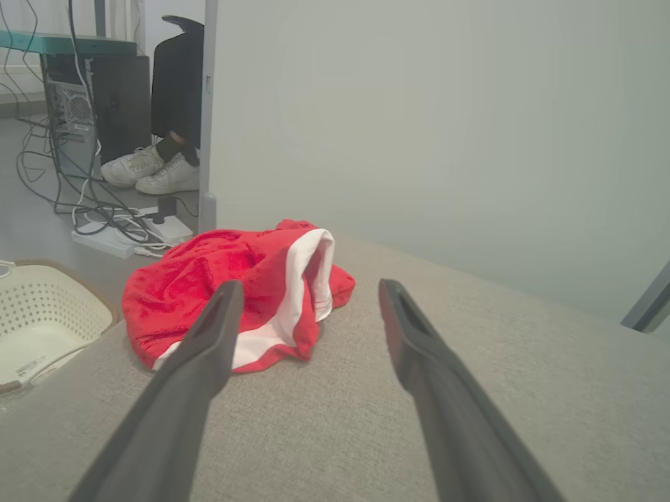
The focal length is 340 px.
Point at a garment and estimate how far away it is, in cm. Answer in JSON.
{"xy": [278, 260], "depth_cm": 25.3}
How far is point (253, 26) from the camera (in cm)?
64.7
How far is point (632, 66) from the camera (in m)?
0.496
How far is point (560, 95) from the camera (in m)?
0.543
